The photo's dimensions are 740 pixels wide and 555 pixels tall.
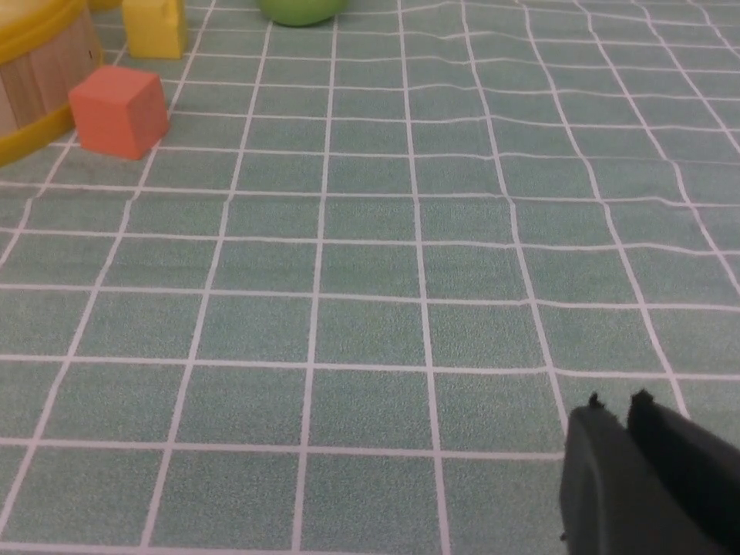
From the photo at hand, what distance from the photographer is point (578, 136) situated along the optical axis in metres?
0.412

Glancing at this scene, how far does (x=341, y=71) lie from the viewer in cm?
48.5

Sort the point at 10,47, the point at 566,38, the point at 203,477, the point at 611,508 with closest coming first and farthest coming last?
the point at 611,508 < the point at 203,477 < the point at 10,47 < the point at 566,38

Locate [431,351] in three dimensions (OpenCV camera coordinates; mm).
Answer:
(26, 31, 294)

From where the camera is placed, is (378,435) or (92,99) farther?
(92,99)

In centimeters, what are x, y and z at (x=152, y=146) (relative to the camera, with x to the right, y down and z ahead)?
(-12.9, -7.8, 41.3)

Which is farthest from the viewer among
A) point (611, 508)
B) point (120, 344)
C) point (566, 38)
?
point (566, 38)

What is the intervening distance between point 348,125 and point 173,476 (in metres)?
0.252

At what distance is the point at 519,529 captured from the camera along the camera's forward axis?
235 mm

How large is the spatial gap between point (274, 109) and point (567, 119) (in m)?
0.182

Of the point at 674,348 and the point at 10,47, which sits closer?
the point at 674,348

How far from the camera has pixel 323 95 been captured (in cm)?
46.2

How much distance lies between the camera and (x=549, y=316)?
1.008ft

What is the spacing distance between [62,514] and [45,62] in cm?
26.1

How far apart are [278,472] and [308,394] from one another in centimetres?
3.7

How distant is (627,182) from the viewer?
37.7 cm

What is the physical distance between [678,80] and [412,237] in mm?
228

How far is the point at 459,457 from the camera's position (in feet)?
0.841

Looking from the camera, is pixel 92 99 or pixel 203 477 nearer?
pixel 203 477

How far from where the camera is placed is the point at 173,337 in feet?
1.007

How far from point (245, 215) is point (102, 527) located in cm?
17.9

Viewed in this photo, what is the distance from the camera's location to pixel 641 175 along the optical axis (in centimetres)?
38.2

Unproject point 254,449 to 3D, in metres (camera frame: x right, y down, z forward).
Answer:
(-0.044, 0.065, 0.262)
